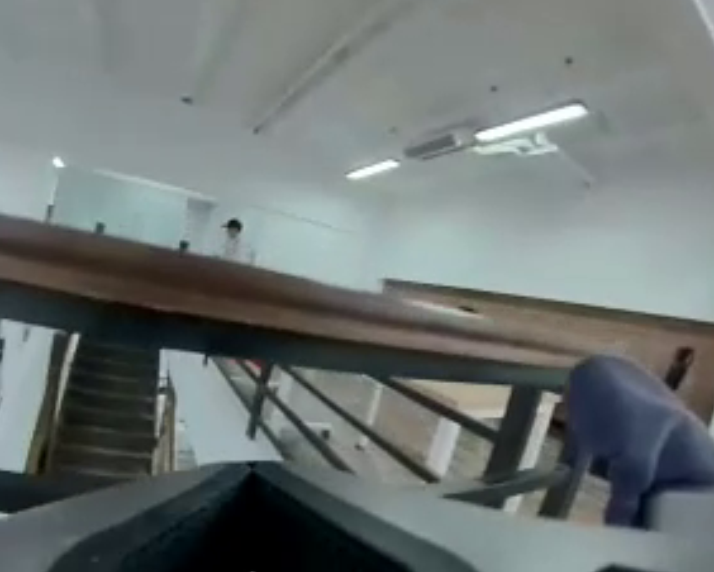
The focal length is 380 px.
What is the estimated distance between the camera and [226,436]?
2.026 metres

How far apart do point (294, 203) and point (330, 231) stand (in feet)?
2.813

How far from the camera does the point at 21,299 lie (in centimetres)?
20.8

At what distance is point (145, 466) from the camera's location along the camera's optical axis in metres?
3.689

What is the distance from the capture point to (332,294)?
0.360 meters

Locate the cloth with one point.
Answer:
(636,434)

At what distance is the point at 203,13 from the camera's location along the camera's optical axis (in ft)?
10.629

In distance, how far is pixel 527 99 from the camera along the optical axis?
154.96 inches

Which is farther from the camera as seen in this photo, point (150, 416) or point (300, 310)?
point (150, 416)

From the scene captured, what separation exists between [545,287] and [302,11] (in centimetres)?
412.6

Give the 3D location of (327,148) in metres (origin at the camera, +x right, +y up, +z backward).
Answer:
(-0.437, 2.391, -6.416)

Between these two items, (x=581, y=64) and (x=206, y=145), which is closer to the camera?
(x=581, y=64)

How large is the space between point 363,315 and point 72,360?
5.309 meters

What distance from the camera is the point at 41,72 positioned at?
13.162 feet

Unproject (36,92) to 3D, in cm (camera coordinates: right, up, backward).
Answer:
(-473.3, 305.8, -406.9)

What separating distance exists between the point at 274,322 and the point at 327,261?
680.4cm

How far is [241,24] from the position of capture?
3.427 m

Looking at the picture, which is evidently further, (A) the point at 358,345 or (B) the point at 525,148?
(B) the point at 525,148
